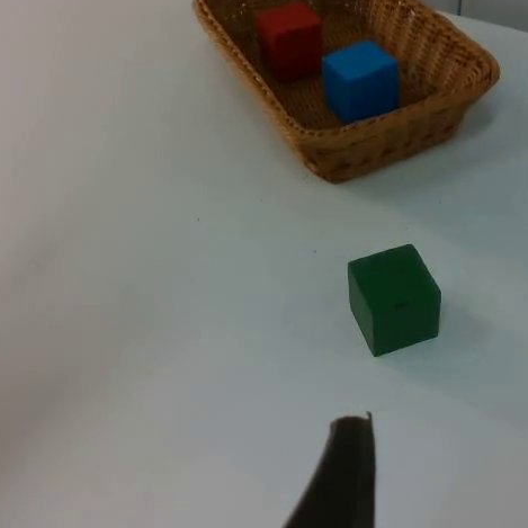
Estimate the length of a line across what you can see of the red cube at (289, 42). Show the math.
True size ≈ 5.9 cm
Edges: (260, 47), (320, 37)
Size in the image = √((320 - 260)² + (47 - 37)²) = 61 px
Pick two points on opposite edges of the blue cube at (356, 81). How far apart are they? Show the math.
True size ≈ 7.0 cm
Edges: (324, 90), (397, 70)
Size in the image = √((397 - 324)² + (90 - 70)²) = 76 px
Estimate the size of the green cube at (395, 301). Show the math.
True size ≈ 6.7 cm
Edges: (380, 253), (410, 344)
Size in the image = √((410 - 380)² + (344 - 253)²) = 96 px
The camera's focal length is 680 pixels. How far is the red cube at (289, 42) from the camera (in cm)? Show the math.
Distance from the camera = focal length · true size / size in the image = 680 · 5.9 / 61 = 65.8 cm
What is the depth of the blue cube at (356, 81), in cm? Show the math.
Distance from the camera = focal length · true size / size in the image = 680 · 7.0 / 76 = 62.6 cm
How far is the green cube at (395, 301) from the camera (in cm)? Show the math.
Distance from the camera = focal length · true size / size in the image = 680 · 6.7 / 96 = 47.5 cm
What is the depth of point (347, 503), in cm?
8.6
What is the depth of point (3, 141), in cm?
65.8
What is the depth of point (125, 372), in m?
0.474
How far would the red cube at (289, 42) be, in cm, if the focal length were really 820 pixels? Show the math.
Distance from the camera = focal length · true size / size in the image = 820 · 5.9 / 61 = 79.3 cm
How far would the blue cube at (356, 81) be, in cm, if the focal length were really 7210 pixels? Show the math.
Distance from the camera = focal length · true size / size in the image = 7210 · 7.0 / 76 = 664.1 cm
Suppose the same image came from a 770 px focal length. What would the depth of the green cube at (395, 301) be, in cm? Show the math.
Distance from the camera = focal length · true size / size in the image = 770 · 6.7 / 96 = 53.7 cm
